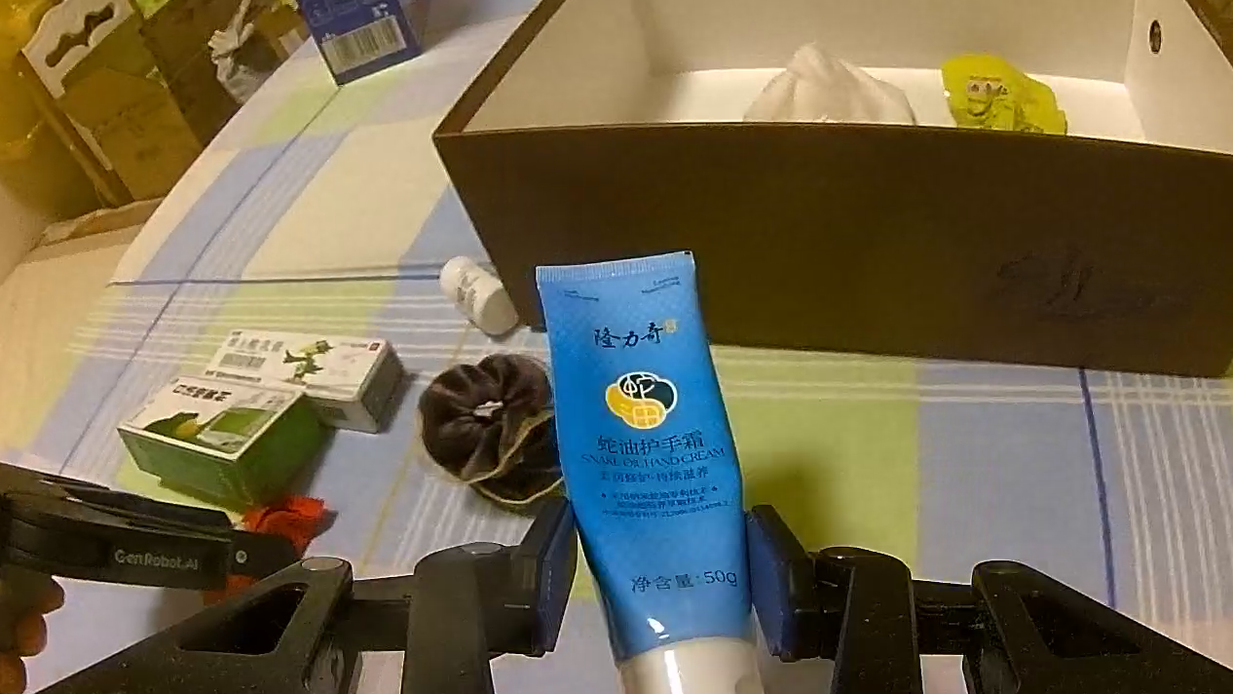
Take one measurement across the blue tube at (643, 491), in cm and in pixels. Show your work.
True size: about 3.5 cm
Edge pixels: (569, 501), (742, 480)
Size in pixels = sqrt((742 - 569)^2 + (501 - 480)^2) = 174 px
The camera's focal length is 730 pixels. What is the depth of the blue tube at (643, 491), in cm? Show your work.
Depth = focal length * true size / size in pixels = 730 * 3.5 / 174 = 14.7 cm
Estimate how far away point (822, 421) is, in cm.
29.4
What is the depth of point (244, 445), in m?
0.291
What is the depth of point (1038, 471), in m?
0.256
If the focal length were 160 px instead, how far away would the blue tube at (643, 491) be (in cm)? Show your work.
Depth = focal length * true size / size in pixels = 160 * 3.5 / 174 = 3.2 cm
